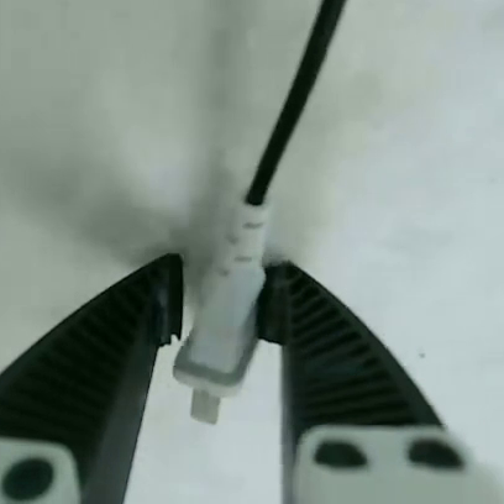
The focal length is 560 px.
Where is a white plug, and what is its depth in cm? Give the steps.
Location: (213, 361)
Opposite edges: (200, 302), (255, 321)
Size in pixels = √((255 − 200)² + (321 − 302)²) = 58 px
Physical size ≈ 1.3 cm
Depth = focal length × physical size / size in pixels = 560 × 1.3 / 58 = 12.6 cm
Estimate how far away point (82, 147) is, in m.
0.12
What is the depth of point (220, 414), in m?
0.16
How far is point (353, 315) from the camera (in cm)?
10.6
